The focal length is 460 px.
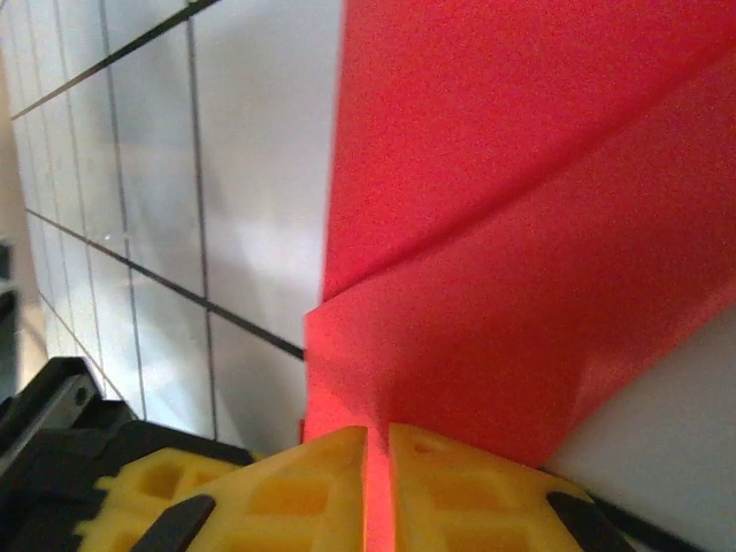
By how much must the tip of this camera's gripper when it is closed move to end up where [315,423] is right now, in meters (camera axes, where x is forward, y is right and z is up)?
(0.020, -0.015, -0.001)

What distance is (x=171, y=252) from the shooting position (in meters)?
0.191

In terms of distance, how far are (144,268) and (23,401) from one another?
3.93 inches

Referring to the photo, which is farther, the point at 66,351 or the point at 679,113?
the point at 66,351

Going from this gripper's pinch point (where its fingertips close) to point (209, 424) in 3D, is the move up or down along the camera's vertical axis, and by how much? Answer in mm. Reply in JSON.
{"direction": "down", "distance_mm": 26}

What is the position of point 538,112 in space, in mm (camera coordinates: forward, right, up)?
(60, 23, 22)

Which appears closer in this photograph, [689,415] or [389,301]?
[689,415]

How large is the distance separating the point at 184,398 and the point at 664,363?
0.196 metres

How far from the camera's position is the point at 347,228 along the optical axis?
0.304 ft

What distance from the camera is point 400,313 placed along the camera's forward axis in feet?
0.266

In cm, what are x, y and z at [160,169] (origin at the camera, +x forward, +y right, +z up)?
(18.7, -8.6, 4.6)

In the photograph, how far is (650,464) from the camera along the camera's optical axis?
2.49 inches

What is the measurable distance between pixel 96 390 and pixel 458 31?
0.526 ft

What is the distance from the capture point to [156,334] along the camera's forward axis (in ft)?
0.736

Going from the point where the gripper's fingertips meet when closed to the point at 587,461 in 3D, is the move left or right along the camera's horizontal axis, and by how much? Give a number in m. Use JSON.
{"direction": "right", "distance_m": 0.032}

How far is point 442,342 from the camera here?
7.5 centimetres

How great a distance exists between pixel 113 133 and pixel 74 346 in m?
0.279

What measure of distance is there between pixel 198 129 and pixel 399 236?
0.107 meters

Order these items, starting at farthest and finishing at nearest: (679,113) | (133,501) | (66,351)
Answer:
(66,351)
(133,501)
(679,113)

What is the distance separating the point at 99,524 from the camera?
0.353 ft

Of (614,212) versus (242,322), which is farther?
(242,322)

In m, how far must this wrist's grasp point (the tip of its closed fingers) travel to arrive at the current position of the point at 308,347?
0.029

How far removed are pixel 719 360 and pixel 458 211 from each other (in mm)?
39

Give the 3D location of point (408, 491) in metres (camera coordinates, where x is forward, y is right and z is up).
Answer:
(0.064, 0.006, -0.030)

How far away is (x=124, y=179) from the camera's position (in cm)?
22.7

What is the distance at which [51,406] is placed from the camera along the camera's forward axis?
14.0 centimetres

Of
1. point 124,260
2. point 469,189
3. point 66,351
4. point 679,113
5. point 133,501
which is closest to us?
point 679,113
